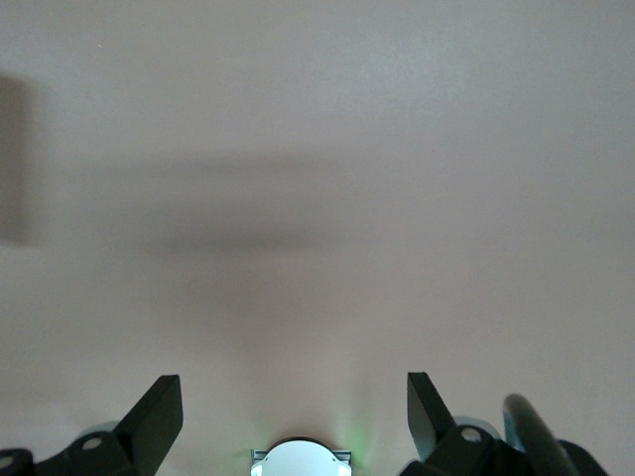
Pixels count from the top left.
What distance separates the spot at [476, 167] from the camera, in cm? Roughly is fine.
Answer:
54
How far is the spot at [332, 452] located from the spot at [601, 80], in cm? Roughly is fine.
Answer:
74
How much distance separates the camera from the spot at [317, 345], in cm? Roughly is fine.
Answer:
64
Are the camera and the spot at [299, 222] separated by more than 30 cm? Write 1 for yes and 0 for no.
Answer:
1
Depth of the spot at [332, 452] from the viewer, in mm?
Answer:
719
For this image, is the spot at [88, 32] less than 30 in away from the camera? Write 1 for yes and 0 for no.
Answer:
1
